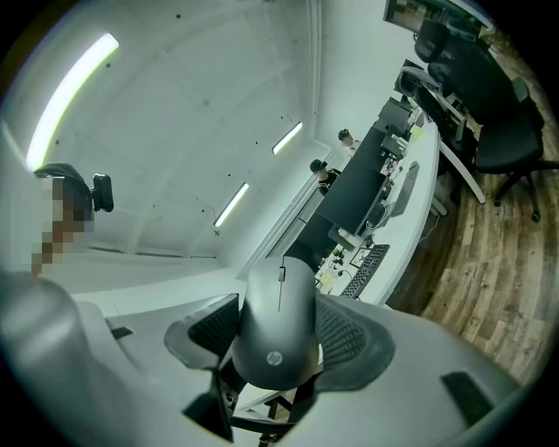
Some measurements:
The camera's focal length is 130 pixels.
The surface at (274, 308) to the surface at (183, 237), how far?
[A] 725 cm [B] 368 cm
[B] 368 cm
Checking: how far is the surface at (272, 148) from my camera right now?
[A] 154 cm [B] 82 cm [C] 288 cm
[C] 288 cm
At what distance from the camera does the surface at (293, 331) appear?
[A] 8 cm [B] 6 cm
[A] 8 cm
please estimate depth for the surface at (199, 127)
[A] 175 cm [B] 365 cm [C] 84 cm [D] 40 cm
[A] 175 cm
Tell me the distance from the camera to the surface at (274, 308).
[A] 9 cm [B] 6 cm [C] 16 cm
[A] 9 cm
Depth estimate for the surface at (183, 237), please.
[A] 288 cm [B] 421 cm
[A] 288 cm
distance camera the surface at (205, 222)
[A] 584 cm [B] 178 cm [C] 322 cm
[C] 322 cm
